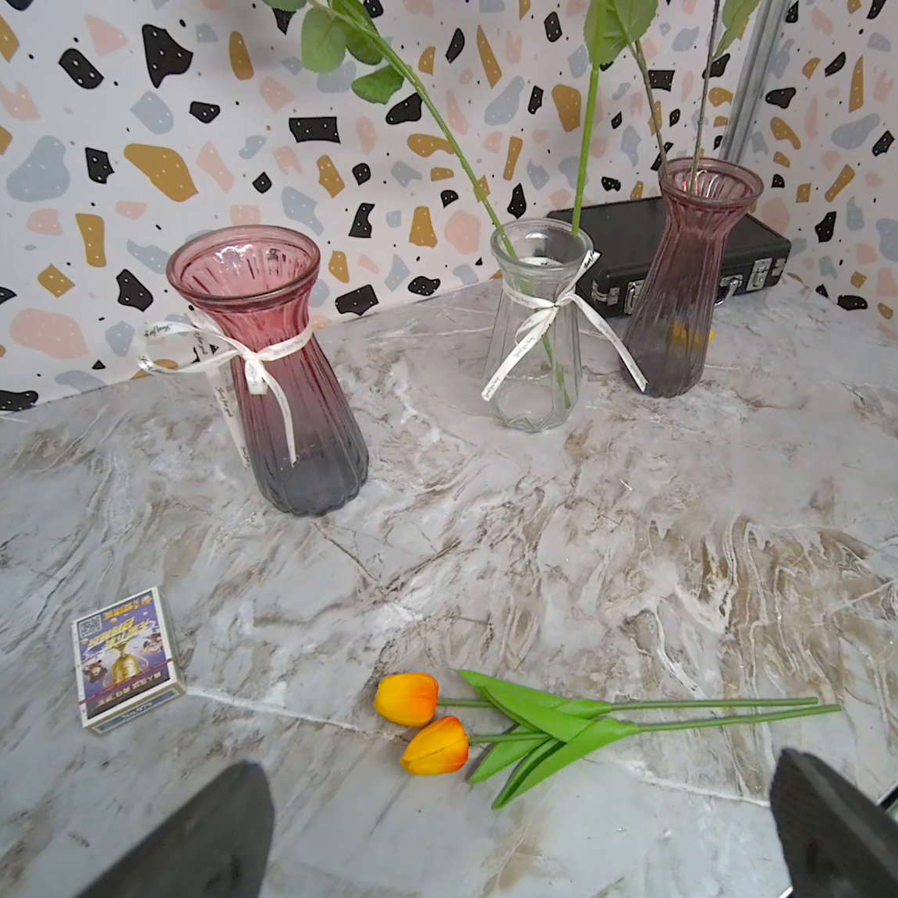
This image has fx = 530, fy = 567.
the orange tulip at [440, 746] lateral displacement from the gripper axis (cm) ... left 5.4
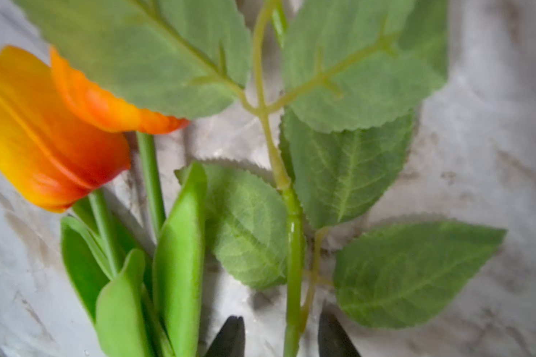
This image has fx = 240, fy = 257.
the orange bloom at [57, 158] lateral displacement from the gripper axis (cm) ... left 6.6
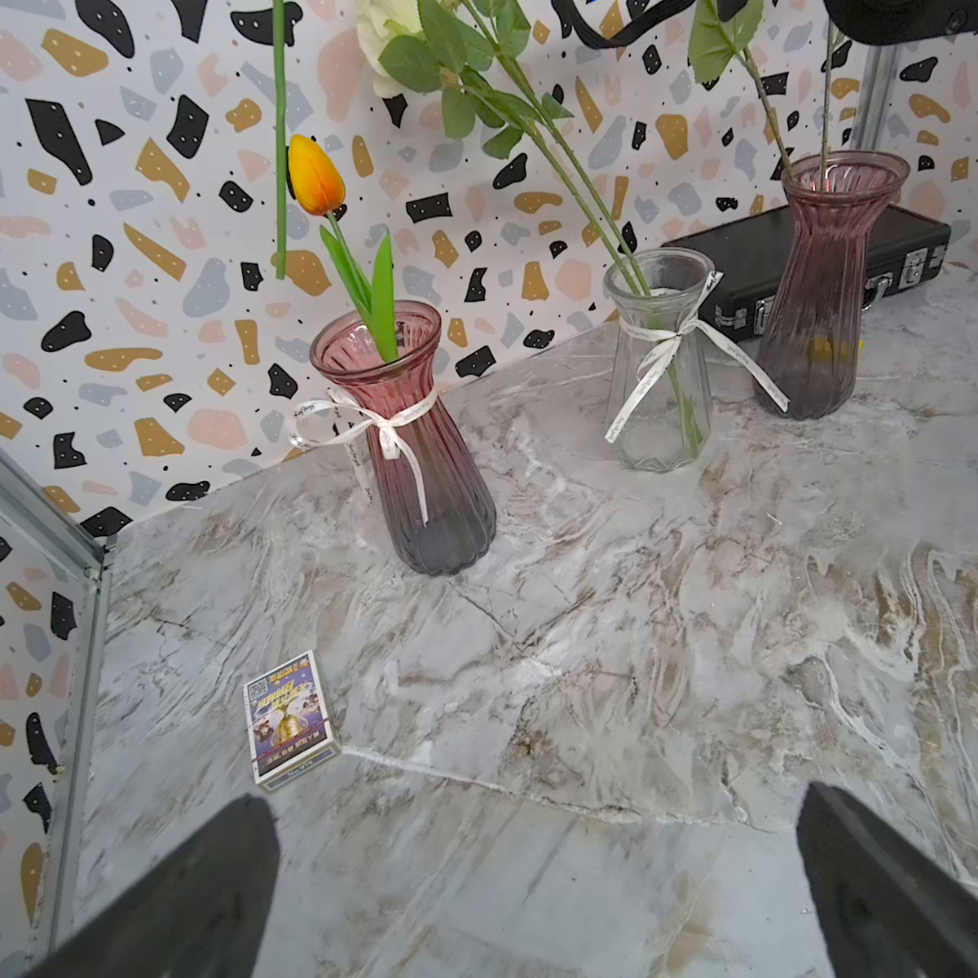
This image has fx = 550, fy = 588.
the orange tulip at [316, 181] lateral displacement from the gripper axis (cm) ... left 13.5
